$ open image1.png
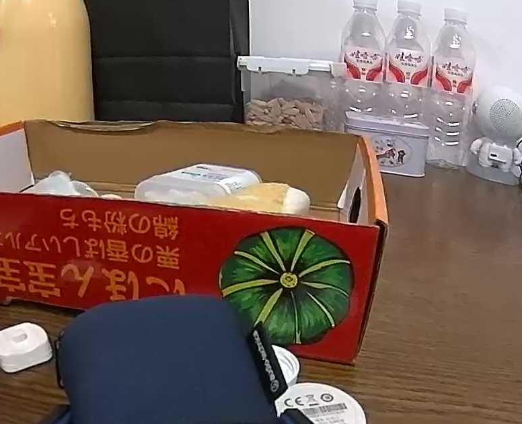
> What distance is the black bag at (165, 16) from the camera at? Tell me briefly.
Maybe 61.4 cm.
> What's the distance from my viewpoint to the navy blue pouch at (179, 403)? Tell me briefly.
Roughly 11.8 cm from the viewpoint.
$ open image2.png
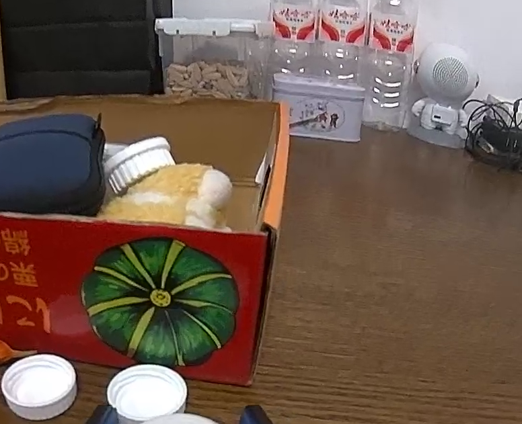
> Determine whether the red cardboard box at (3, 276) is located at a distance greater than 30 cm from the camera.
No.
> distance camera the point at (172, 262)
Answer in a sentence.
That's 16.8 cm.
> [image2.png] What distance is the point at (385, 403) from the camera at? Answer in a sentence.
I'd estimate 19.4 cm.
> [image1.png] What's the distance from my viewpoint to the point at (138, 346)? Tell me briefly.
13.3 cm, roughly.
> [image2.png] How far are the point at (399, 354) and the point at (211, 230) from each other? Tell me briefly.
Roughly 11.9 cm in a straight line.
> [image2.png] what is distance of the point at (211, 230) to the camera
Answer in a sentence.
It's roughly 16.3 cm from the lens.
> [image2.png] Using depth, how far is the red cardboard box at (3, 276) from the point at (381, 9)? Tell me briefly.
Around 56.8 cm, point to point.
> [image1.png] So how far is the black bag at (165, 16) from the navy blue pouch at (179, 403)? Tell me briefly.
Estimated: 59.3 cm.
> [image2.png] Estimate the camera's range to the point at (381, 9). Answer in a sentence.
The depth is 59.3 cm.
